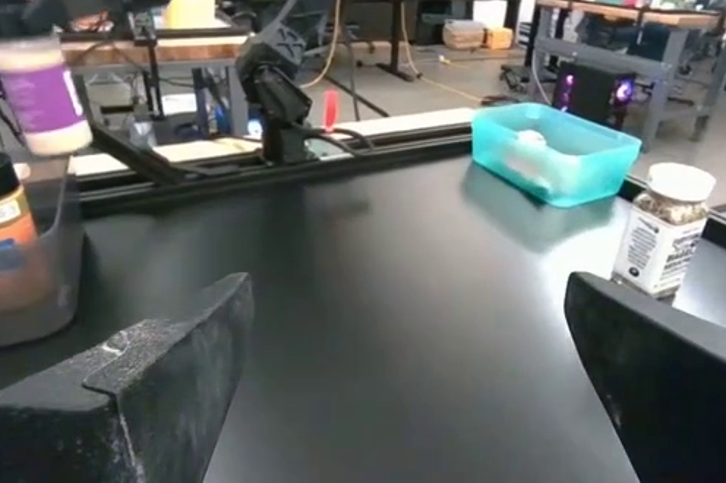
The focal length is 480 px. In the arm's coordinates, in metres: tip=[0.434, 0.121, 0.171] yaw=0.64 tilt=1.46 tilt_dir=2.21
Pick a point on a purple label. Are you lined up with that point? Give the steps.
Purple label: pixel (41, 88)
Where the gripper would land if lowered straight down: below the image
Error right in the image ≈ -0.261 m
Error up in the image ≈ 0.267 m
Image right, in the arm's axes = (cos(yaw), sin(yaw)) = (cos(0.64), sin(0.64)) = (0.802, 0.597)
Image up, in the arm's axes = (-sin(yaw), cos(yaw)) = (-0.597, 0.802)
Move = error right × image right + error up × image up = -0.261 × (0.802, 0.597) + 0.267 × (-0.597, 0.802) = (-0.369, 0.058) m
New position = tip + move = (0.434, 0.121) + (-0.369, 0.058) = (0.065, 0.179) m
Length of the move = √((-0.369)² + 0.058²) = 0.374 m
Lined up (within 0.02 m)? 0.374 ≥ 0.02, so no
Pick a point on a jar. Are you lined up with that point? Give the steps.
Jar: pixel (668, 214)
Where the gripper would land if lowered straight down: below the image
Error right in the image ≈ 0.213 m
Error up in the image ≈ 0.236 m
Image right, in the arm's axes = (cos(yaw), sin(yaw)) = (cos(0.64), sin(0.64)) = (0.802, 0.597)
Image up, in the arm's axes = (-sin(yaw), cos(yaw)) = (-0.597, 0.802)
Move = error right × image right + error up × image up = 0.213 × (0.802, 0.597) + 0.236 × (-0.597, 0.802) = (0.030, 0.316) m
New position = tip + move = (0.434, 0.121) + (0.030, 0.316) = (0.464, 0.437) m
Length of the move = √(0.030² + 0.316²) = 0.317 m
Lined up (within 0.02 m)? 0.317 ≥ 0.02, so no
